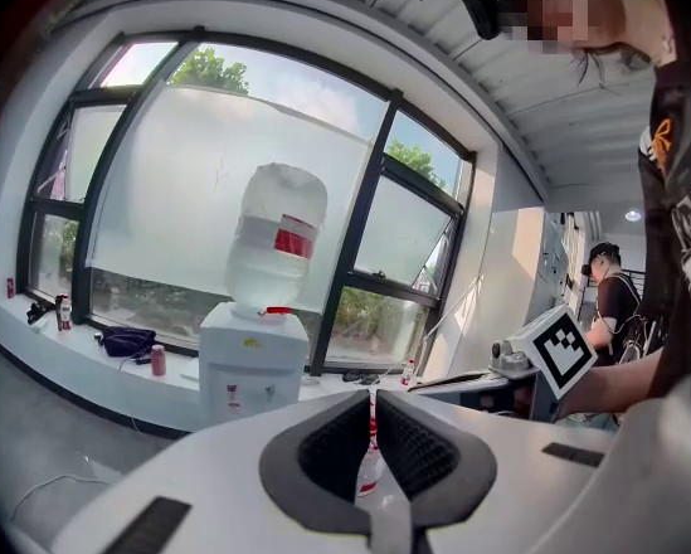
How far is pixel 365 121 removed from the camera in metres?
1.21

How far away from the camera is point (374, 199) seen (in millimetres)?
1284

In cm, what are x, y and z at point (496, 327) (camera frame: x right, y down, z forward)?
(98.4, 31.9, 98.6)

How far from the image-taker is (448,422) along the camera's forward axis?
58mm

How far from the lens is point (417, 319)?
158.8 cm

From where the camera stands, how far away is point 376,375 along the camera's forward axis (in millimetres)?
1310

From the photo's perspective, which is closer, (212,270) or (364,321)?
(212,270)

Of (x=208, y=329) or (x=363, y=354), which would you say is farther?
(x=363, y=354)

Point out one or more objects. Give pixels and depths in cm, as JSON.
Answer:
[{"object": "dispenser", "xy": [251, 361], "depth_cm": 47.7}]

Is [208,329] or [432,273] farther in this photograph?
[432,273]

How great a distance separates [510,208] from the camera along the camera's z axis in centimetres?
134.1

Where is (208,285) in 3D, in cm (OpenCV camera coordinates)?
(-79.7, 3.2, 100.3)

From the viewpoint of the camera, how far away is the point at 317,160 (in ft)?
3.78

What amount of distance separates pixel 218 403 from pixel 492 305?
5.041ft

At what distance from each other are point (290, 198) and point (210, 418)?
2.314ft

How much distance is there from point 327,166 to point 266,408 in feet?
4.32

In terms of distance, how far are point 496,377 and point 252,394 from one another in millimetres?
625

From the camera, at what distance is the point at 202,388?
0.43 metres
